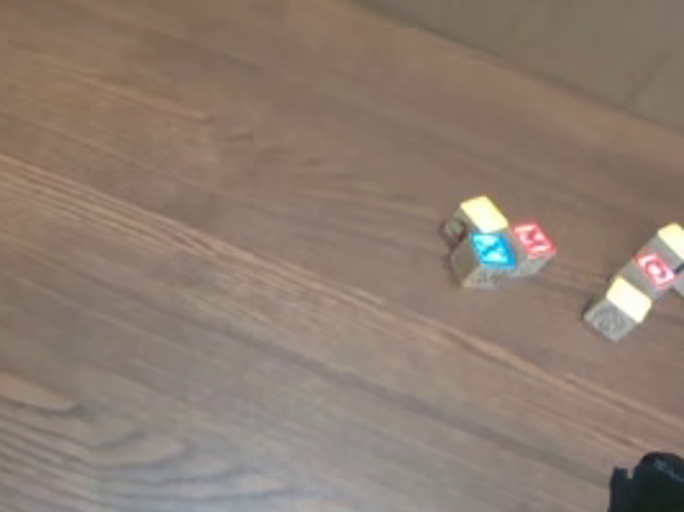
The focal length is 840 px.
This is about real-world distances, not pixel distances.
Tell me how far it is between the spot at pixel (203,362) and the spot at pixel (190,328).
2.5 centimeters.
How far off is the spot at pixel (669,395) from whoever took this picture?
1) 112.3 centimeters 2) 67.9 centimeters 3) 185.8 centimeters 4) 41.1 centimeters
2
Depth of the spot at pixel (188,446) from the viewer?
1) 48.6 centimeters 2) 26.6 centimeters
1
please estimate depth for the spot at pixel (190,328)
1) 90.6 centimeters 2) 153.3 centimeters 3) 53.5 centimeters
3
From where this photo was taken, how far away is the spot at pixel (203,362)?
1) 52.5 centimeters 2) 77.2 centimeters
1
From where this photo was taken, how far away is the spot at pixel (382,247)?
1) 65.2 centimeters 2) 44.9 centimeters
1
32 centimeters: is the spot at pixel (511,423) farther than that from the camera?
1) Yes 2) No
1
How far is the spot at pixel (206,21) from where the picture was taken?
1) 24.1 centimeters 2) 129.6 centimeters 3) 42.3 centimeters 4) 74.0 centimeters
4
